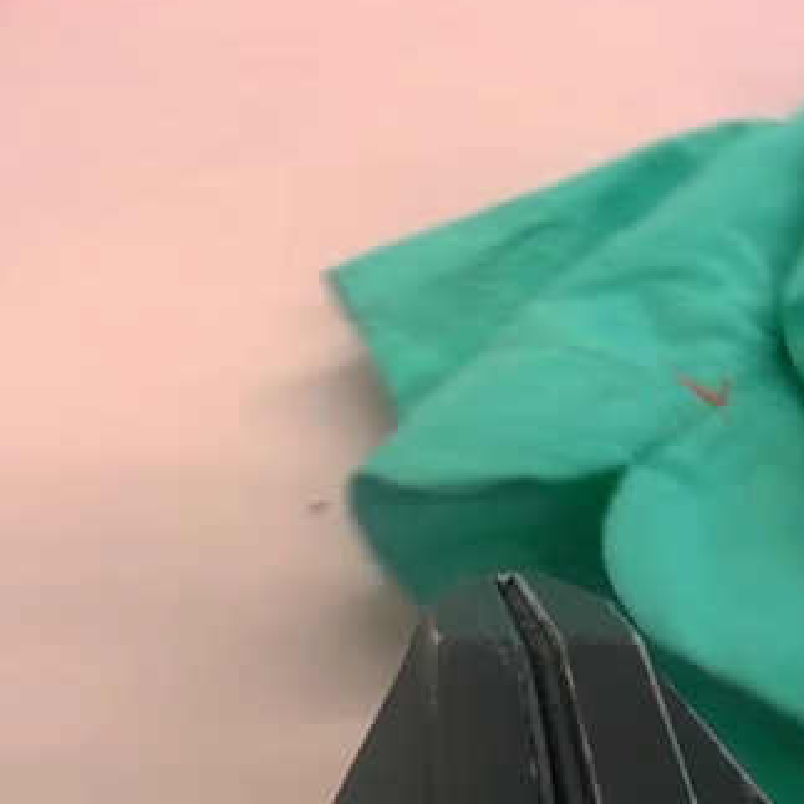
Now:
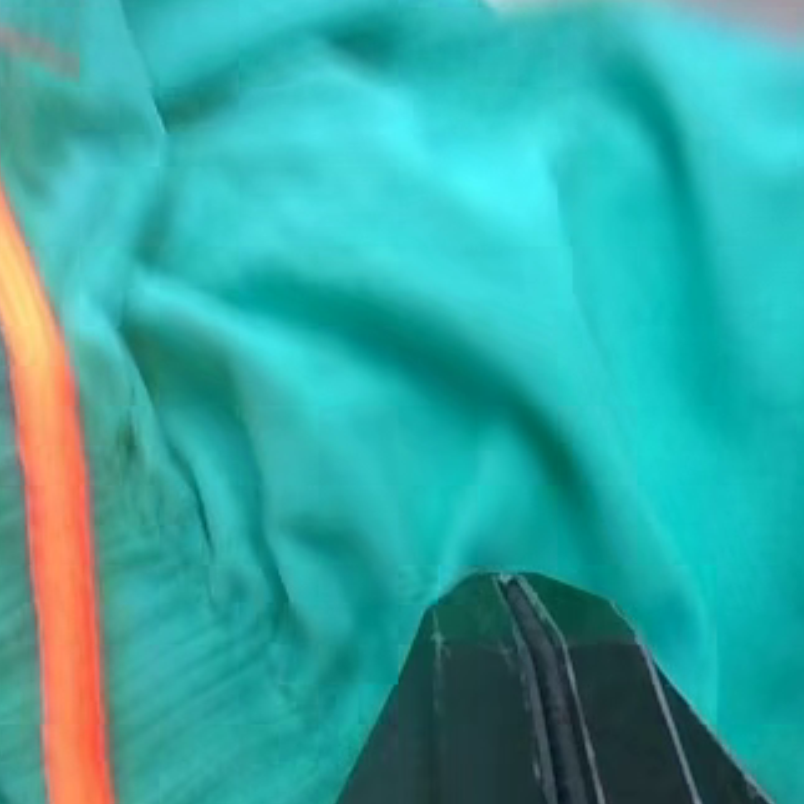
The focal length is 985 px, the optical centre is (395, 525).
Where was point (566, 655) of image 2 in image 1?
on the gripper
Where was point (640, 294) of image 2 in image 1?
out of view
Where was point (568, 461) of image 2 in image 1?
out of view
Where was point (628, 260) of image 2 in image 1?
out of view
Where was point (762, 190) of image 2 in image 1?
out of view
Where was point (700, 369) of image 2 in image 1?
out of view
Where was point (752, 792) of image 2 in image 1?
on the gripper
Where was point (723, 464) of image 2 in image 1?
out of view
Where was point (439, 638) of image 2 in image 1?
on the gripper
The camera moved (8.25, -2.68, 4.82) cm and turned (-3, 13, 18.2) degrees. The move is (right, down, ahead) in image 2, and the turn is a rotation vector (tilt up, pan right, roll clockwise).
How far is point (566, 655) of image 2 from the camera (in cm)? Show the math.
Same point in image 1: it moves with the camera, so can't triangulate
Estimated depth ≈ 7.4 cm
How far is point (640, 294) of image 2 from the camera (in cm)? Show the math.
Same point in image 1: out of view, so can't triangulate
Estimated depth ≈ 11.2 cm
